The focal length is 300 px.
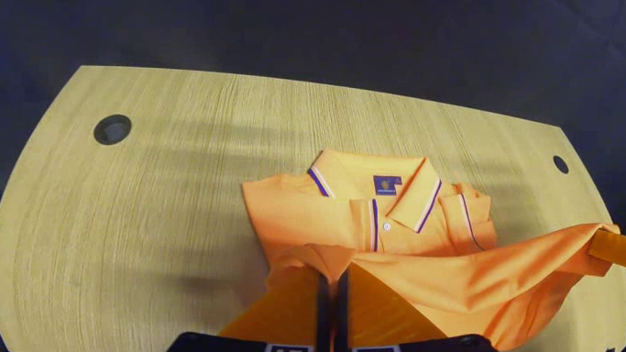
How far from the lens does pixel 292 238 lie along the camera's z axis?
0.300m

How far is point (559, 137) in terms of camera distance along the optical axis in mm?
578

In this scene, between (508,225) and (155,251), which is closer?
(155,251)

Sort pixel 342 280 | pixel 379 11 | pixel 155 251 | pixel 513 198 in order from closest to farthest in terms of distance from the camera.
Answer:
1. pixel 342 280
2. pixel 155 251
3. pixel 379 11
4. pixel 513 198

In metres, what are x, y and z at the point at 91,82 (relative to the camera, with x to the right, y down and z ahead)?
(-0.389, -0.164, 0.375)

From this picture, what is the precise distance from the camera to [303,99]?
0.450 m

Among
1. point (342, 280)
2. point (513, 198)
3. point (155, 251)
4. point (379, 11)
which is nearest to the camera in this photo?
point (342, 280)

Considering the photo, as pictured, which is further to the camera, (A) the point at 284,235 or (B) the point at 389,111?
(B) the point at 389,111

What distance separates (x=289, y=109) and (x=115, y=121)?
0.867 ft

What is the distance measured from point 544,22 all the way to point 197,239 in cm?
58.2

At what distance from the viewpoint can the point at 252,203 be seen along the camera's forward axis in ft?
1.037

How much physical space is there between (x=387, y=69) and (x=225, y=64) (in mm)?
267

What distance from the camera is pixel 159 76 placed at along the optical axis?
1.367ft

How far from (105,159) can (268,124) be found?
23.3 cm

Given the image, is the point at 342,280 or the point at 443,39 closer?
the point at 342,280

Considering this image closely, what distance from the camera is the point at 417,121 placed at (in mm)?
473

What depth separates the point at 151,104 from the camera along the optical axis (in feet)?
1.245

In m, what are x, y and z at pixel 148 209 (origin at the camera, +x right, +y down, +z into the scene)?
(-0.182, 0.047, 0.288)

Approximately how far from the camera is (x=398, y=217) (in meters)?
0.335

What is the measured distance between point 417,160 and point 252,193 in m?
0.233

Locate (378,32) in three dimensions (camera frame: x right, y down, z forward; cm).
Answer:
(9.1, -22.7, 35.7)

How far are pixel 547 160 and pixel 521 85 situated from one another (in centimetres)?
20.6

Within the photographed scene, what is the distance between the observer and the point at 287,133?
399mm
